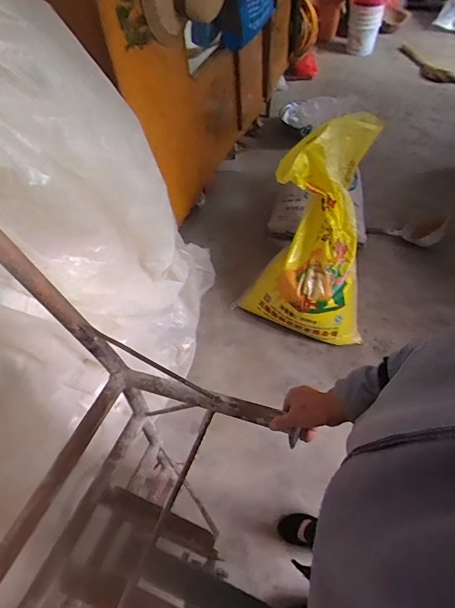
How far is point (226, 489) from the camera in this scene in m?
1.297

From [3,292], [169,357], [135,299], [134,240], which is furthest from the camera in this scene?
[169,357]

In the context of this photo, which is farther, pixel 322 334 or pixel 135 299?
pixel 322 334

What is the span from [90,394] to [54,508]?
359mm

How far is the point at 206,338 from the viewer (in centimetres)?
165.3

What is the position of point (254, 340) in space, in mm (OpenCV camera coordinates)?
(114, 153, 1675)

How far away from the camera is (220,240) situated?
2112mm

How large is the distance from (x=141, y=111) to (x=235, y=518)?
141.0 centimetres

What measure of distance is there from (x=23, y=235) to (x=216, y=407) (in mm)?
615

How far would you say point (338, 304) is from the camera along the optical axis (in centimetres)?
146.1

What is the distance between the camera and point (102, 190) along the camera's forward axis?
93.7cm

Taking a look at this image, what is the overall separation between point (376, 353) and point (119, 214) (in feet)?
3.648

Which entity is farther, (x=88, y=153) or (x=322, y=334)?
(x=322, y=334)

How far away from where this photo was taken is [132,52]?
120.2 cm

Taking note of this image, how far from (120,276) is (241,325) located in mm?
674

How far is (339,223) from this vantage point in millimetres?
1406

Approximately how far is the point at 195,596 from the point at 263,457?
0.714m

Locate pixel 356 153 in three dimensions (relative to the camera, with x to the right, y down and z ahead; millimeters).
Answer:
(489, -570, 1501)

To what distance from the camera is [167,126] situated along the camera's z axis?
5.055 ft

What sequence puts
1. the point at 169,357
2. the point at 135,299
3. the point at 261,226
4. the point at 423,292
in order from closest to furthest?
1. the point at 135,299
2. the point at 169,357
3. the point at 423,292
4. the point at 261,226

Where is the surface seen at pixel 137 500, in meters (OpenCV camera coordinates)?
(-0.185, 0.405, 0.819)

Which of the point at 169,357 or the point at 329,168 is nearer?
the point at 329,168

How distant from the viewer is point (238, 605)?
67.8 cm
